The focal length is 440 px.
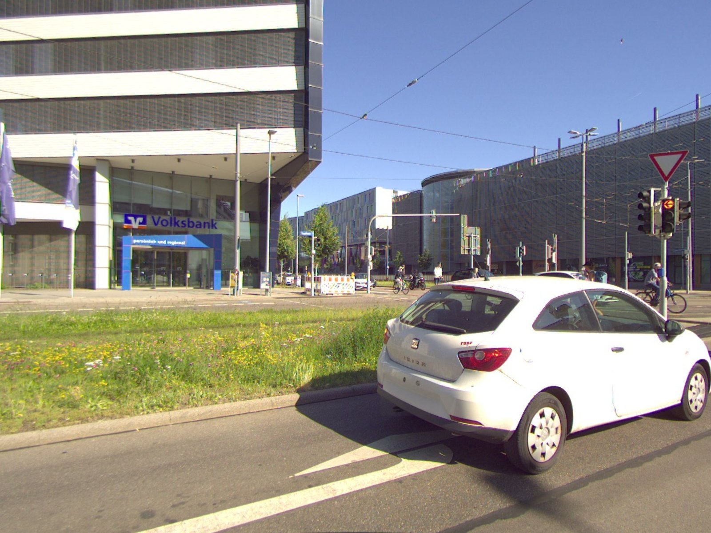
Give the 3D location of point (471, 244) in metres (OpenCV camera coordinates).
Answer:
(9.79, -1.82, 36.87)

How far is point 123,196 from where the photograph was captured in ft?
103

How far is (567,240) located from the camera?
76.1 metres

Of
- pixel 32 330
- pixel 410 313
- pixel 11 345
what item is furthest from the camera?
pixel 32 330

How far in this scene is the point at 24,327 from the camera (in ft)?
29.1

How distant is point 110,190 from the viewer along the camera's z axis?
31.0 meters

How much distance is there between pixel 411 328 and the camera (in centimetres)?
364

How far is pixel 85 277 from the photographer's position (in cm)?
3081

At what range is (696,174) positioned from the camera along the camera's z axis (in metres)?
63.5

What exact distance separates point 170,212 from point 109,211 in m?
3.91

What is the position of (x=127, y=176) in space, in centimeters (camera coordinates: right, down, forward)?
(-1633, -623, 3162)

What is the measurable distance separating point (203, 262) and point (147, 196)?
6313 mm

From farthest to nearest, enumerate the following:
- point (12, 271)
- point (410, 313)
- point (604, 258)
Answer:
point (604, 258) > point (12, 271) > point (410, 313)

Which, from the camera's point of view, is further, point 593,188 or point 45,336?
point 593,188

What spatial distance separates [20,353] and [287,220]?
135 feet

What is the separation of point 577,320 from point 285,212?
44842 mm

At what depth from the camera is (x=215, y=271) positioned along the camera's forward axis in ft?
104

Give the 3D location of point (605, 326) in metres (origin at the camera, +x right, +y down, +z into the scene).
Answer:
(2.20, 0.51, 3.83)

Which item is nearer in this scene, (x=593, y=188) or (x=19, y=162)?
(x=19, y=162)

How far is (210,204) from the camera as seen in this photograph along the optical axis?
34.9 m

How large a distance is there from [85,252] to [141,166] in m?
6.99

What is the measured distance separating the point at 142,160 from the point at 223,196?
9.55 metres

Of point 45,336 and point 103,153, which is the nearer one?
point 45,336
